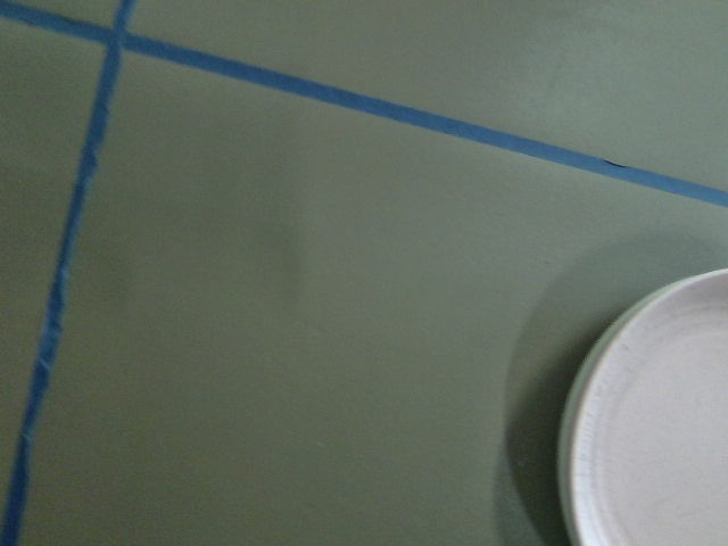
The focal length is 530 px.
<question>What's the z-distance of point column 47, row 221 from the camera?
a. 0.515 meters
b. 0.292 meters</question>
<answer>b</answer>
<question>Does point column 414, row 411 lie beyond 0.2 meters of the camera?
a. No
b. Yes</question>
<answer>b</answer>
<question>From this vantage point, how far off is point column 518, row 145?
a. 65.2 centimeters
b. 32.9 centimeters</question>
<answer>b</answer>
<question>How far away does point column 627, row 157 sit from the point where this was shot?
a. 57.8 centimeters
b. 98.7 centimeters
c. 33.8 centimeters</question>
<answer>c</answer>
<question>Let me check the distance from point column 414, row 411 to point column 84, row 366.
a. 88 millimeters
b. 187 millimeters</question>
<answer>b</answer>
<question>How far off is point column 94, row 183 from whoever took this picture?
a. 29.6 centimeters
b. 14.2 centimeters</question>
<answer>a</answer>
